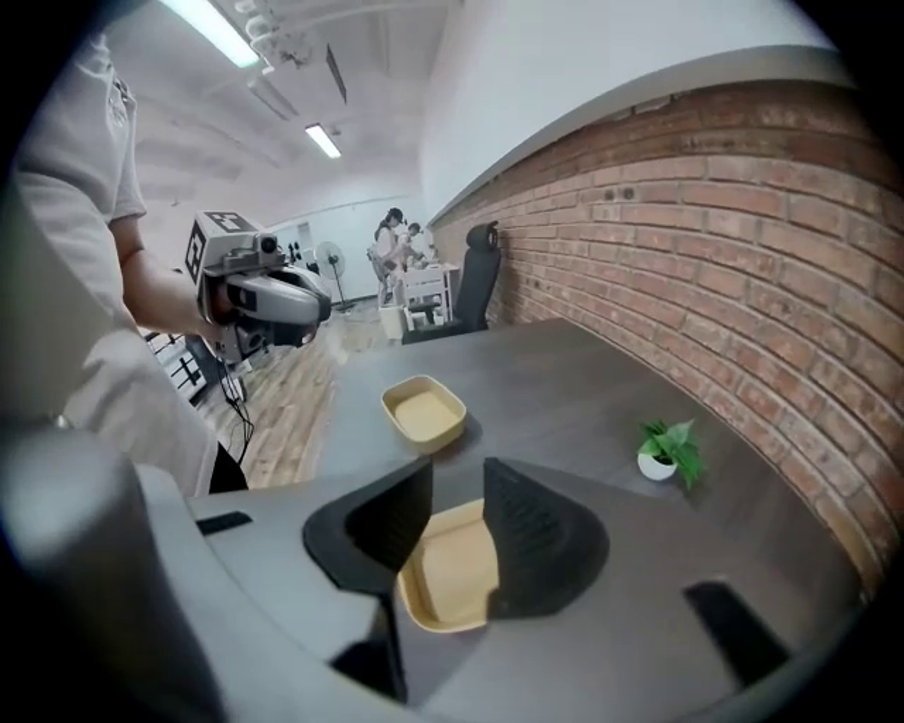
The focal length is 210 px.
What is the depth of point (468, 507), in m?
0.223
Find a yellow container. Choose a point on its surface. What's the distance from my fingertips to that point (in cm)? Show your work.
Where the fingertips would meet: at (447, 454), depth: about 10.7 cm
Yellow container: at (428, 415), depth: about 41.0 cm
Forward = object depth - fingertip depth = 41.0 - 10.7 = 30.3 cm
Right of the fingertips: about -5.6 cm
Down from the fingertips: about 6.8 cm
Distance = sqrt(forward^2 + right^2 + down^2) = sqrt(30.3^2 + (-5.6)^2 + 6.8^2) = 31.6 cm
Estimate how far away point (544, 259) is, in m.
0.875
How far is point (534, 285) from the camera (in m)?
1.005
